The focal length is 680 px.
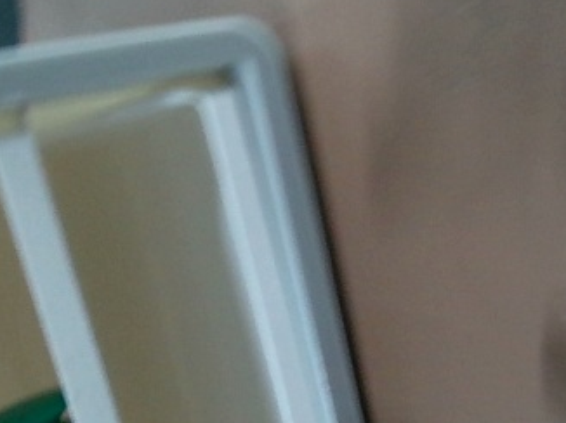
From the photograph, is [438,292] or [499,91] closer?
[499,91]

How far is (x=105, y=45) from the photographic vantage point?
0.192 metres

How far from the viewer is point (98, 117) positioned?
0.209 m

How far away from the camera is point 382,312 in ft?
0.693

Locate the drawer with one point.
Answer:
(138, 363)

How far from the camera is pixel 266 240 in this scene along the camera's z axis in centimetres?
22.0

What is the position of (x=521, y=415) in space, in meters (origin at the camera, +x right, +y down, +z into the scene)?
(0.061, 0.052, 0.167)

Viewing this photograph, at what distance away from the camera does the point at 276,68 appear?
21.7 centimetres

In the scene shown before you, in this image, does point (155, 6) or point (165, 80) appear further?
point (155, 6)

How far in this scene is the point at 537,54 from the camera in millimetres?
141

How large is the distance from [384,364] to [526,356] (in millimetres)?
64

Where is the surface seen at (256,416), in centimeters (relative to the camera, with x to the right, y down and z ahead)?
(-1.1, 8.1, 25.9)

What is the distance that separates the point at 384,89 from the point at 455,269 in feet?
0.172

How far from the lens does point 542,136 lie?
0.144 metres

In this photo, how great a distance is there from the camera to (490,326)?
6.71 inches

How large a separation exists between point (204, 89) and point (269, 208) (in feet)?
0.141

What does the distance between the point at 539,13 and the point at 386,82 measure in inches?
2.07

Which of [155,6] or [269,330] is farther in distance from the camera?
[155,6]
